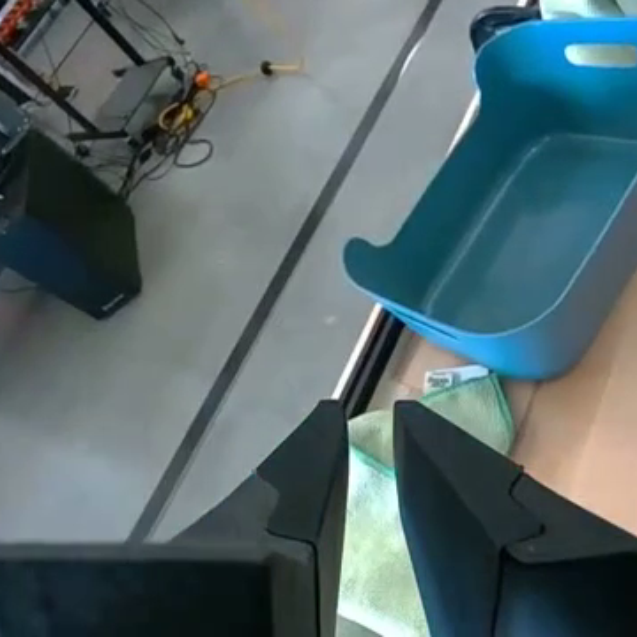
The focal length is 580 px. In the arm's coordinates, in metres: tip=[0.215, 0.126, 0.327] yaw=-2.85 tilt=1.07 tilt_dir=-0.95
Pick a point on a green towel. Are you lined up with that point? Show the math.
Green towel: pixel (381, 604)
Going straight down, the gripper lands: below the image
Gap right in the image ≈ -0.139 m
Gap up in the image ≈ 0.026 m
Image right, in the arm's axes = (cos(yaw), sin(yaw)) = (cos(-2.85), sin(-2.85)) = (-0.958, -0.287)
Image up, in the arm's axes = (-sin(yaw), cos(yaw)) = (0.287, -0.958)
Move = gap right × image right + gap up × image up = -0.139 × (-0.958, -0.287) + 0.026 × (0.287, -0.958) = (0.141, 0.015) m
Goal = tip + move = (0.215, 0.126) + (0.141, 0.015) = (0.356, 0.141) m
Distance to move = √(0.141² + 0.015²) = 0.142 m
Lined up (within 0.02 m)? 0.142 ≥ 0.02, so no
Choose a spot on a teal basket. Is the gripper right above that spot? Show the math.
Teal basket: pixel (499, 273)
Going straight down, the gripper lands: below the image
Gap right in the image ≈ -0.016 m
Gap up in the image ≈ 0.290 m
Image right, in the arm's axes = (cos(yaw), sin(yaw)) = (cos(-2.85), sin(-2.85)) = (-0.958, -0.287)
Image up, in the arm's axes = (-sin(yaw), cos(yaw)) = (0.287, -0.958)
Move = gap right × image right + gap up × image up = -0.016 × (-0.958, -0.287) + 0.290 × (0.287, -0.958) = (0.099, -0.273) m
Goal = tip + move = (0.215, 0.126) + (0.099, -0.273) = (0.314, -0.147) m
Distance to move = √(0.099² + (-0.273)²) = 0.290 m
Lined up (within 0.02 m)? 0.290 ≥ 0.02, so no
